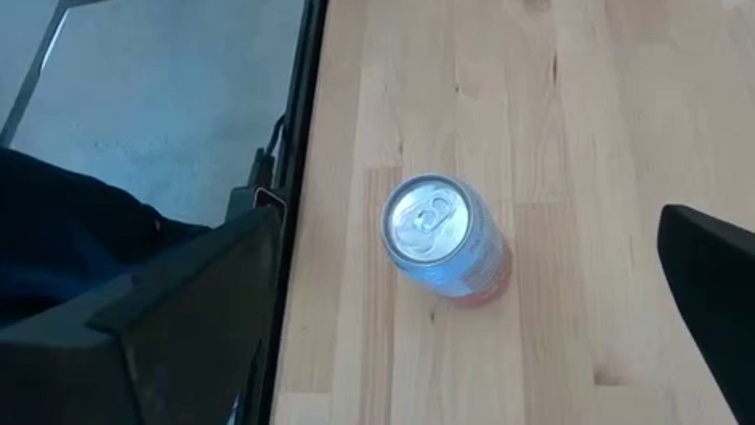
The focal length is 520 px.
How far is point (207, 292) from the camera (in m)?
0.07
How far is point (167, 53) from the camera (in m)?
1.86
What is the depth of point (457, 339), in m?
0.38
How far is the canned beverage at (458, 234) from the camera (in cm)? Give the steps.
True span ≈ 6.1 cm
Endpoints: (399, 267), (491, 217)
Apparent span = √((491 − 399)² + (267 − 217)²) = 105 px
Depth = focal length × true span ÷ apparent span = 520 × 6.1 ÷ 105 = 30.2 cm
